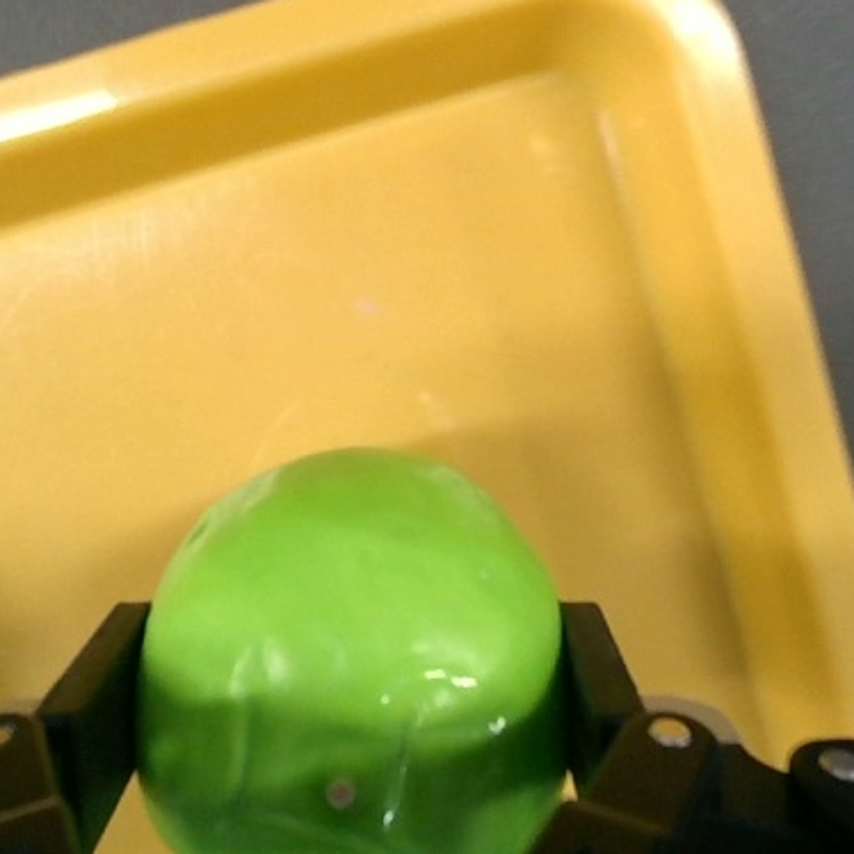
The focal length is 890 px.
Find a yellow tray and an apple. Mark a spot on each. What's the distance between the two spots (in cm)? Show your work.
Yellow tray: at (444, 204), depth ≈ 20.6 cm
Apple: at (352, 722), depth ≈ 11.9 cm
Offset across the image ≈ 8.5 cm
Depth offset = 20.6 - 11.9 = 8.7 cm
Straight-line distance = √(offset across the image² + depth offset²) = √(8.5² + 8.7²) = 12.2 cm
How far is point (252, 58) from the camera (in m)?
0.176
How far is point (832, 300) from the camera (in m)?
0.213
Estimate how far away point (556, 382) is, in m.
0.208
